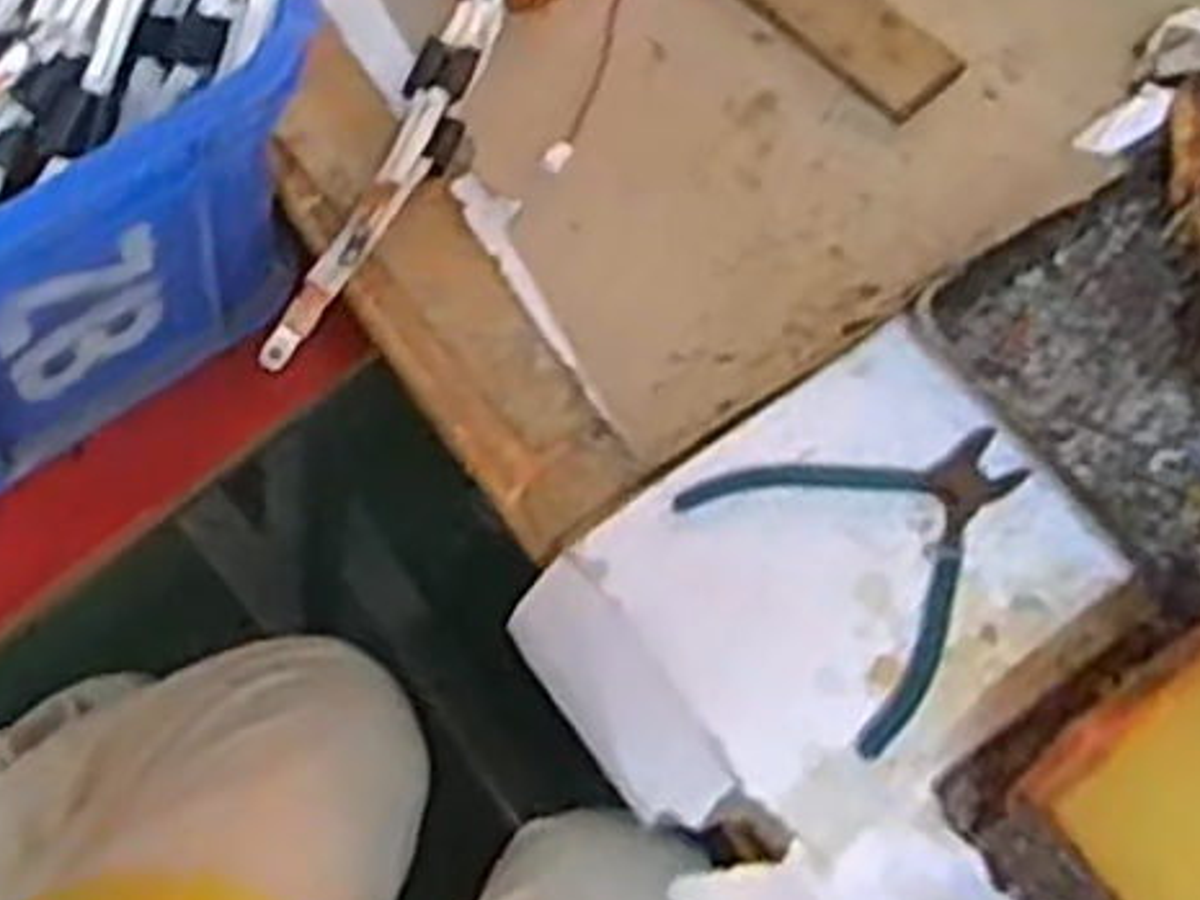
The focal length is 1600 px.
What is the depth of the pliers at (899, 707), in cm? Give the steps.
Opposite edges: (688, 485), (889, 750)
Physical size parallel to the image plane ≈ 13.8 cm
Size in the image = √((889 − 688)² + (750 − 485)²) = 333 px
Distance = focal length × physical size ÷ size in the image = 1600 × 13.8 ÷ 333 = 66.3 cm
